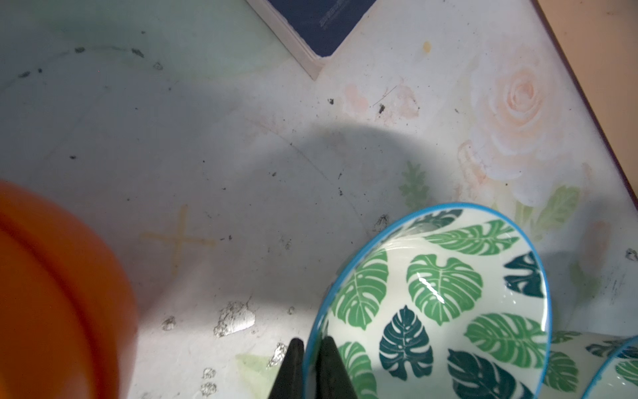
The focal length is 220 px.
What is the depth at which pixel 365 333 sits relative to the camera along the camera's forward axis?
0.420ft

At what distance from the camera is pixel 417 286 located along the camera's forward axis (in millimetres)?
136

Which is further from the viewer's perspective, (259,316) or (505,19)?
(505,19)

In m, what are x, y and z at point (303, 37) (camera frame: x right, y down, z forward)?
(-0.004, -0.072, 0.100)

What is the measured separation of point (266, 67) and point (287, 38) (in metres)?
0.01

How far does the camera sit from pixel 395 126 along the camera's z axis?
133 millimetres

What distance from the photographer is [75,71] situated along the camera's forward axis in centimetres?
9.1

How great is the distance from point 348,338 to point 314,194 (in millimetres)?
77

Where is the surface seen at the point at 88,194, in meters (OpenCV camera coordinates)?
(-0.097, -0.006, 0.096)

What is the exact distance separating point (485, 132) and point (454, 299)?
4.21 inches

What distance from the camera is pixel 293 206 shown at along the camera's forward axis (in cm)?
12.1

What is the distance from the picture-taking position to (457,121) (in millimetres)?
146

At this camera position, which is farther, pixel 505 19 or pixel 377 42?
pixel 505 19

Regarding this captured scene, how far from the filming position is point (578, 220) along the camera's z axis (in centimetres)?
19.1

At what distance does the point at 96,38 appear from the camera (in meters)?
0.09

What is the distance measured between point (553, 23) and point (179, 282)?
0.27 meters

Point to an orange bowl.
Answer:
[51, 293]
